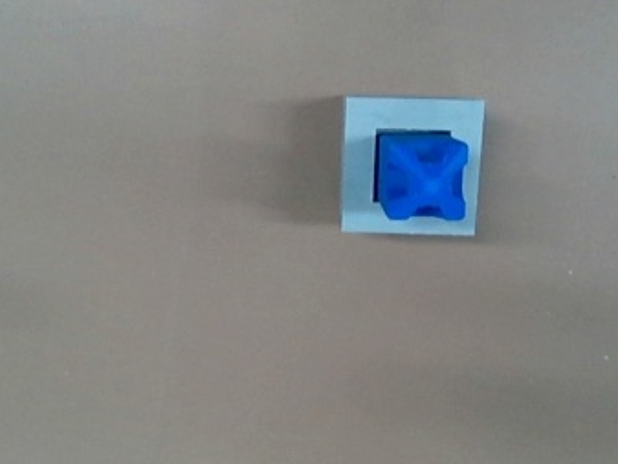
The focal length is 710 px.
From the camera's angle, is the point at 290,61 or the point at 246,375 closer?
the point at 290,61

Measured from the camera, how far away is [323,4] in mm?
526

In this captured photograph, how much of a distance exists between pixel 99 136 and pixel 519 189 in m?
0.330

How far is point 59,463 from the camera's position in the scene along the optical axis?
23.97 inches

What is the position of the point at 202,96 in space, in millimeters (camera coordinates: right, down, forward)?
(-82, -104, 541)

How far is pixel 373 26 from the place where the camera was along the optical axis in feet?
1.735

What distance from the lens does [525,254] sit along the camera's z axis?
22.24 inches

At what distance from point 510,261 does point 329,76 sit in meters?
0.205

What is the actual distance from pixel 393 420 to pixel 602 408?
0.175 metres

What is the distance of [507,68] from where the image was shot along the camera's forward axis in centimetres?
53.5

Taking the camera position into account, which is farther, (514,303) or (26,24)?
(514,303)

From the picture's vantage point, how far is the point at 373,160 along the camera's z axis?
0.471 meters

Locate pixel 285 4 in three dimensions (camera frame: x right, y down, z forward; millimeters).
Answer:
(-18, -169, 526)

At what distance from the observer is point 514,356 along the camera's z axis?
584 mm

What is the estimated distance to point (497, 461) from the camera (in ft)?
1.981

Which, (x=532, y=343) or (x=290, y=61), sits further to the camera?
(x=532, y=343)

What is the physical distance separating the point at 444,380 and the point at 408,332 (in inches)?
2.07

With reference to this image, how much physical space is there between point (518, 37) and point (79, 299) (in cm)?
40.1

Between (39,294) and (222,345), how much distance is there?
0.157 m

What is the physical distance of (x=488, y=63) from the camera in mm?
534

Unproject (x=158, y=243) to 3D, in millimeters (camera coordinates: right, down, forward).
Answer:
(-121, 9, 566)
